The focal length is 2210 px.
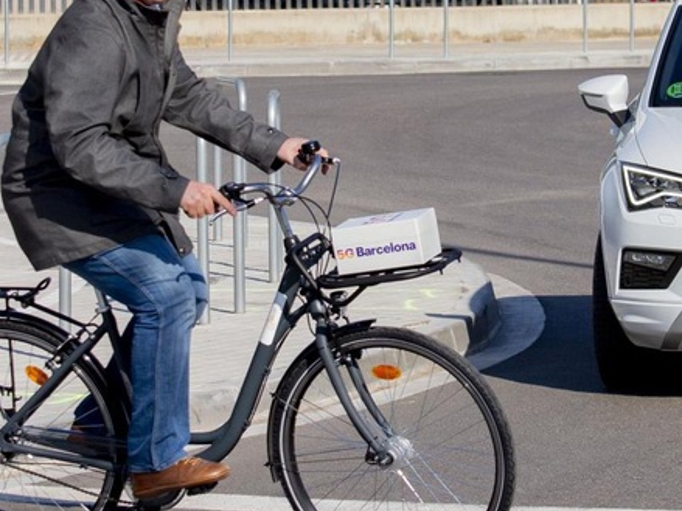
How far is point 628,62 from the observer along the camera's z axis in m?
29.0

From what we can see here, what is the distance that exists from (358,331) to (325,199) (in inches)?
384

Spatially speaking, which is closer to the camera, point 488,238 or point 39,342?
point 39,342

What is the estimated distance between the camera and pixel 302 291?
20.1 feet

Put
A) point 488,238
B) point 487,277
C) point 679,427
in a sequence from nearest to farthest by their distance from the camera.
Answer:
point 679,427, point 487,277, point 488,238

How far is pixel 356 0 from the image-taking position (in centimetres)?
3300

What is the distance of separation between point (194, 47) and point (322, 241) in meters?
26.2

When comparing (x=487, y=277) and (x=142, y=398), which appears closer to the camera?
(x=142, y=398)

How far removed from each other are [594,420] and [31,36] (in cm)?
2466

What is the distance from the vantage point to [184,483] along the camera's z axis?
6193 millimetres

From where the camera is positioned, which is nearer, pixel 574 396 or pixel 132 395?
pixel 132 395

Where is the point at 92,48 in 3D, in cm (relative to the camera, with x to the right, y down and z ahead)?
(-66, -55, 594)

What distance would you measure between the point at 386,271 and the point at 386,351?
0.72 feet

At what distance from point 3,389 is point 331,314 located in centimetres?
102

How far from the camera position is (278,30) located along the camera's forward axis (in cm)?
3267

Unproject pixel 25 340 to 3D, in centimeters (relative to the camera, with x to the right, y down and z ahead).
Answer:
(-90, 24, 638)

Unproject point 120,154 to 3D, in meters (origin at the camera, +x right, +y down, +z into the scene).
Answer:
(-0.58, -0.27, 5.86)

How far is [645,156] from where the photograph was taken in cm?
865

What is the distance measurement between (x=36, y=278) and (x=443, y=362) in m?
6.30

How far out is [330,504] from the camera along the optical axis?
625 centimetres

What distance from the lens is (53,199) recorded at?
607 cm

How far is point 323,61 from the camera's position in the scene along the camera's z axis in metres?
29.0

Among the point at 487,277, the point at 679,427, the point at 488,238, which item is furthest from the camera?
the point at 488,238
